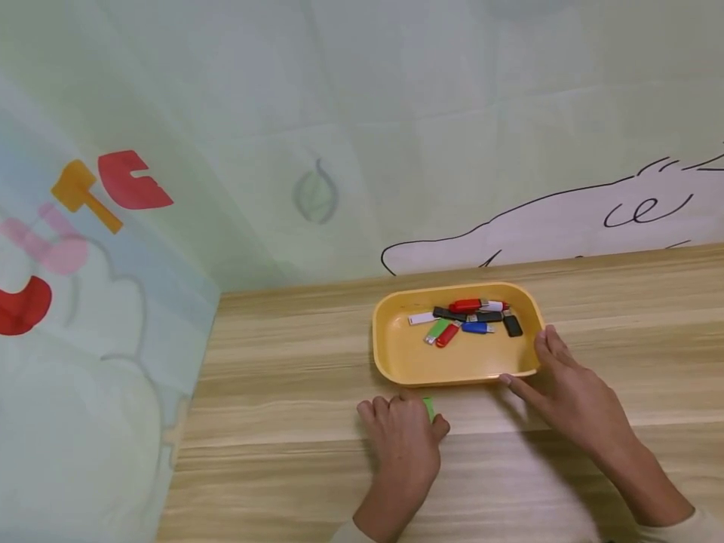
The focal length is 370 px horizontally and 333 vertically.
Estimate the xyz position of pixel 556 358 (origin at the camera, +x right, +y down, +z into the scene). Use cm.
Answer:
(24.4, 12.1, 46.0)

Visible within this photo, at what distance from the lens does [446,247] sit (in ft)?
2.032

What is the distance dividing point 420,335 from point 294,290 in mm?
257

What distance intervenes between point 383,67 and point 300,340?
1.519 ft

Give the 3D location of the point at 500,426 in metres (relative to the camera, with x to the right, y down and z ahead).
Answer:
(0.191, 0.237, 0.506)

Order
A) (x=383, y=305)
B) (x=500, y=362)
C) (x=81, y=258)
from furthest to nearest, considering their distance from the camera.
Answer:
1. (x=383, y=305)
2. (x=500, y=362)
3. (x=81, y=258)

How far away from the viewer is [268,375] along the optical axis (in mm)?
610

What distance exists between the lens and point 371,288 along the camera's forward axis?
0.677 metres

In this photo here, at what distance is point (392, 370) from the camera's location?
56.3cm

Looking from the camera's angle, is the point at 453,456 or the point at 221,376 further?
the point at 221,376

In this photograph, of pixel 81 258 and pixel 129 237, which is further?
pixel 129 237

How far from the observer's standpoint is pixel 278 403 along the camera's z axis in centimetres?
57.9

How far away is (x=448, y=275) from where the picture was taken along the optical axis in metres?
0.670

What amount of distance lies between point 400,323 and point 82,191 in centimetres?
47.7

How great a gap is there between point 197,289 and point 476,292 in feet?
1.532

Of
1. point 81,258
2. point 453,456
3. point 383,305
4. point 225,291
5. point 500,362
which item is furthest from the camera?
point 225,291

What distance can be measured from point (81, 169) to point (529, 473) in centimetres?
68.7

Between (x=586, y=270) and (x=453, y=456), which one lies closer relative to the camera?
(x=453, y=456)

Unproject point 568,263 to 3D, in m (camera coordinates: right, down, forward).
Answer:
(0.365, -0.015, 0.649)

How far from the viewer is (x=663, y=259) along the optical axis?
0.617 m

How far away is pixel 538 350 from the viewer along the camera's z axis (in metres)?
0.486

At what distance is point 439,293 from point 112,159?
50.2 cm

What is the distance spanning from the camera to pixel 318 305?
672 millimetres
